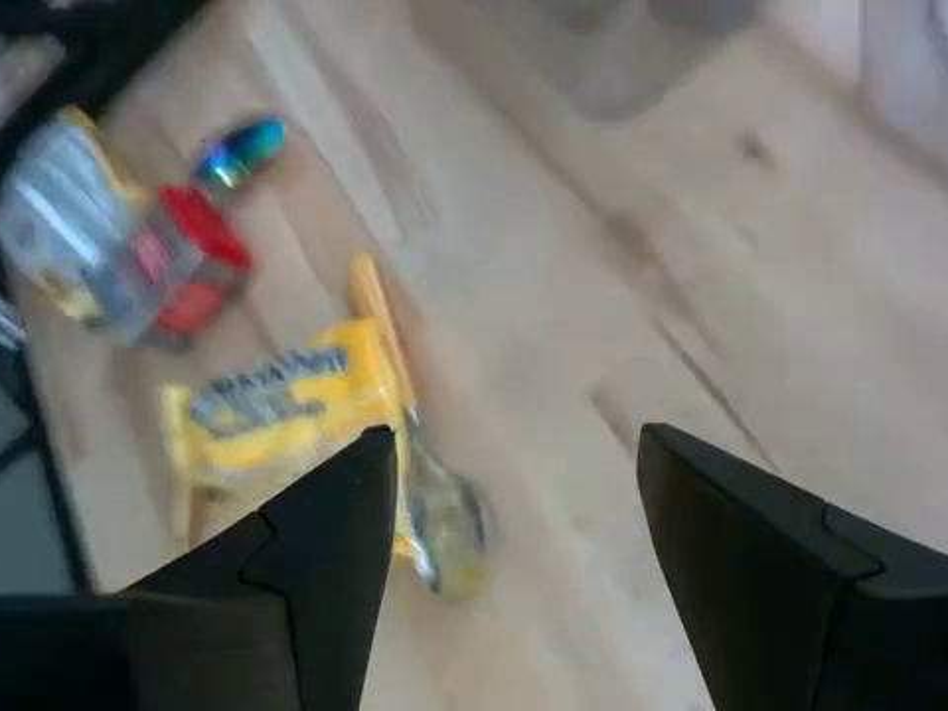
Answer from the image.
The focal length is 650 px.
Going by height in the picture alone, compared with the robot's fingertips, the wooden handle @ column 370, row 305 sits higher.
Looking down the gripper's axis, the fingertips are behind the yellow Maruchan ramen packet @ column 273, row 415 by 0.195 metres.
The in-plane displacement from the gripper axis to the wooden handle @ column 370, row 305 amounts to 0.065 metres to the left and 0.044 metres down.
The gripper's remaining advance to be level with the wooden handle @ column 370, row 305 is 0.240 metres.
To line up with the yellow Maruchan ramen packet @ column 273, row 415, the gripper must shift left.
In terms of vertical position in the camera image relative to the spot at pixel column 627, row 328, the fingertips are further down.
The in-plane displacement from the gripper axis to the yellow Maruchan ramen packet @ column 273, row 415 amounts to 0.110 metres to the left and 0.088 metres down.
